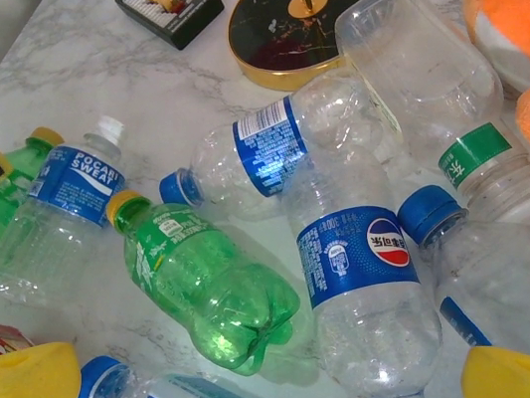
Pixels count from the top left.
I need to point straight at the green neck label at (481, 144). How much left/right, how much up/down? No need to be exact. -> 0.11m to the right and 0.02m up
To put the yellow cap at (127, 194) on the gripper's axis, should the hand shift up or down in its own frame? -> down
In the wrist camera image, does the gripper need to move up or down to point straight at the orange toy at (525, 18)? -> up
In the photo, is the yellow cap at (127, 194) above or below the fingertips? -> above
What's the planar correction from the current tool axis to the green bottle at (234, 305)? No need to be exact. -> 0.02m to the left and 0.05m down
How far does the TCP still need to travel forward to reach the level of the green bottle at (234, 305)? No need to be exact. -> 0.09m
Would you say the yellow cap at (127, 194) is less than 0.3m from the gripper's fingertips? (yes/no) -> yes
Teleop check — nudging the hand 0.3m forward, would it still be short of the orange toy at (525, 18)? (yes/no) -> no
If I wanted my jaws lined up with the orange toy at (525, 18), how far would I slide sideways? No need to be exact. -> 0.13m to the right
